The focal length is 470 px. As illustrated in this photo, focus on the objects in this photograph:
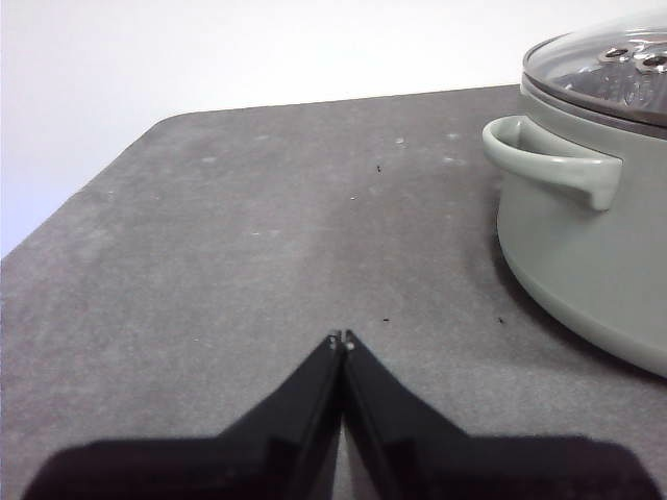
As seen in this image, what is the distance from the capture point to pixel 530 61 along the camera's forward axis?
28.0 centimetres

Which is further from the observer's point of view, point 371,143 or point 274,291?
point 371,143

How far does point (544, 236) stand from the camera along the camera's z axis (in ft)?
0.83

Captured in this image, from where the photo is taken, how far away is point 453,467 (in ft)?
0.17

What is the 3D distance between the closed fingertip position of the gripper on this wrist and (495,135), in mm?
162

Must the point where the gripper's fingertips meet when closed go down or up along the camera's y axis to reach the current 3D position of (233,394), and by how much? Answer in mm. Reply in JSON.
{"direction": "down", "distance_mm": 55}

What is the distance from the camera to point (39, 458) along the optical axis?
249mm

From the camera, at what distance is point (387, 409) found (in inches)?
3.42

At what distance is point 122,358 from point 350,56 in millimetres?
565

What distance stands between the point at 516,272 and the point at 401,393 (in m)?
0.23

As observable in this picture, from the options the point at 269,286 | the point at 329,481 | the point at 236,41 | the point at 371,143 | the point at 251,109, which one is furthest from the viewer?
the point at 251,109

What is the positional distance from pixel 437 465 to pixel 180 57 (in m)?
0.76

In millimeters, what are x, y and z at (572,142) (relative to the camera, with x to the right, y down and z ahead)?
(107, -50, 221)

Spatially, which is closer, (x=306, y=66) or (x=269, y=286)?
(x=269, y=286)

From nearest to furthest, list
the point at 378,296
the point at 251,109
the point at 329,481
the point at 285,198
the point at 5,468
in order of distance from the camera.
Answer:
the point at 329,481, the point at 5,468, the point at 378,296, the point at 285,198, the point at 251,109

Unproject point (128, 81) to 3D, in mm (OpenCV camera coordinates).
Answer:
(-320, -255, 717)

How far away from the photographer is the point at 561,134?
8.94 inches

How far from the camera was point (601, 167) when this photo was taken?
202 millimetres

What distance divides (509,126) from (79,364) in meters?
0.30

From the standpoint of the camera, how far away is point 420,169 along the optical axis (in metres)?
0.50

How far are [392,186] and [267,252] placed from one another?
0.500 feet

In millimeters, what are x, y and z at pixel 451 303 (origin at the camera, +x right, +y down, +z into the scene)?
(74, 35, 317)

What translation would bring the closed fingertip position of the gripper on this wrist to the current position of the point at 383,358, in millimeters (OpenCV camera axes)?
(25, 38, 149)

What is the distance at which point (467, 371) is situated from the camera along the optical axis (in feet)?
0.88

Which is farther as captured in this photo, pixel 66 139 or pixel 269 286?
pixel 66 139

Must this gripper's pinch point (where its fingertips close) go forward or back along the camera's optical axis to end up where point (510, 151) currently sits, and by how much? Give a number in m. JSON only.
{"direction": "forward", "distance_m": 0.085}

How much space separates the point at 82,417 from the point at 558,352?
272mm
